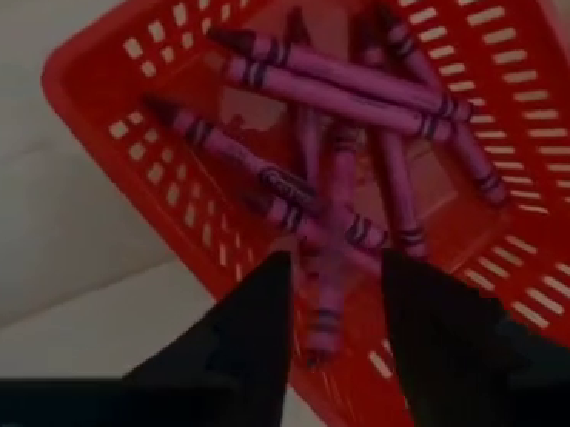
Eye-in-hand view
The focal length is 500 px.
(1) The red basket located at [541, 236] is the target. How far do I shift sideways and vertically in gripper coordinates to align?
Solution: 3.2 inches to the right, 1.0 inches down
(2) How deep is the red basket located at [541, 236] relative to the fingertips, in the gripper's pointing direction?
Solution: Approximately 2.8 inches
